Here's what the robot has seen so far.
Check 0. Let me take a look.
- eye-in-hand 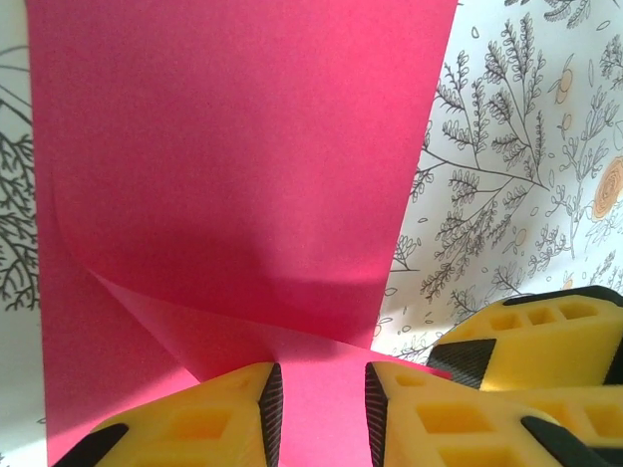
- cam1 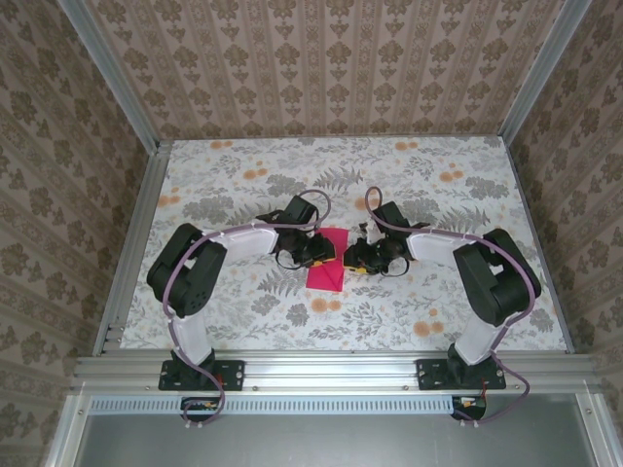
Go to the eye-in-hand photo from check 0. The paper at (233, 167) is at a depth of 86 millimetres.
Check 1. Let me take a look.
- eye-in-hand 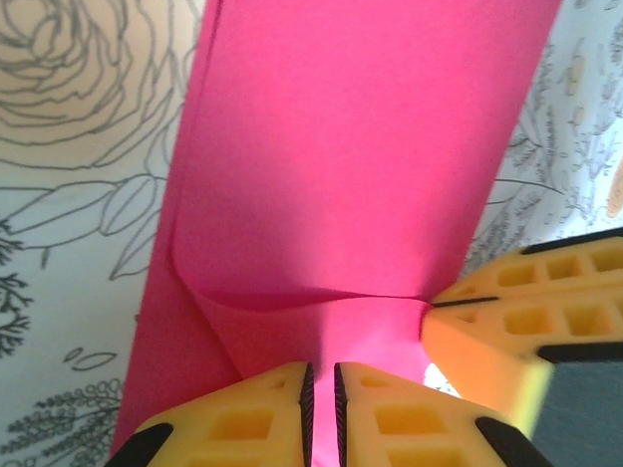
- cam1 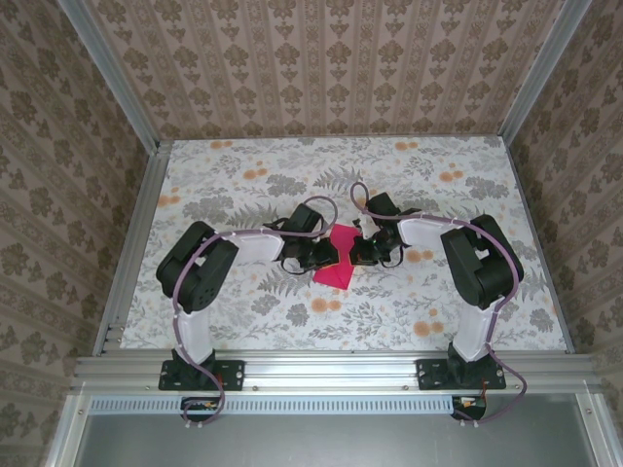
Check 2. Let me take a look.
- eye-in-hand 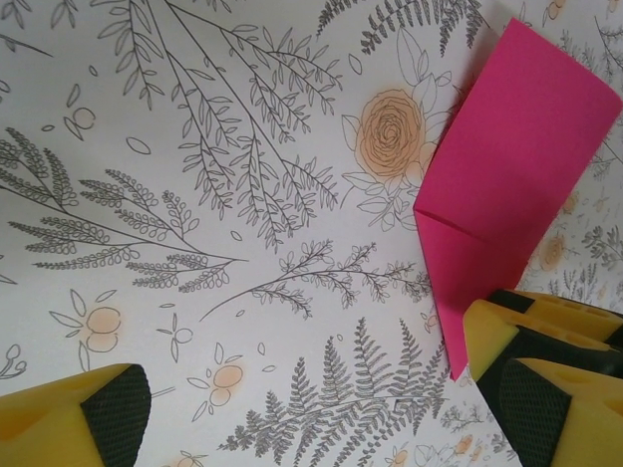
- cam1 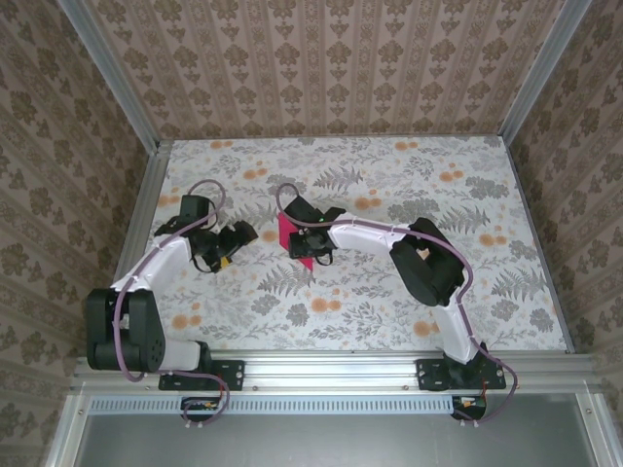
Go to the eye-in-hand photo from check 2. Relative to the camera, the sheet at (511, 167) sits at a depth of 209 millimetres.
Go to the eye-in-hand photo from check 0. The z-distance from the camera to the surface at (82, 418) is 86 millimetres.
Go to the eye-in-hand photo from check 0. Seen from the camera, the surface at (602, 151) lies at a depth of 205 millimetres.
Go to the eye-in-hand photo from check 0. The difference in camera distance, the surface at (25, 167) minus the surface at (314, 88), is -26 millimetres.
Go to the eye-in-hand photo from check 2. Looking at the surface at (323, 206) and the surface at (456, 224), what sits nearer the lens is the surface at (323, 206).
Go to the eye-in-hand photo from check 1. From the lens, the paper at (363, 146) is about 86 millimetres away.
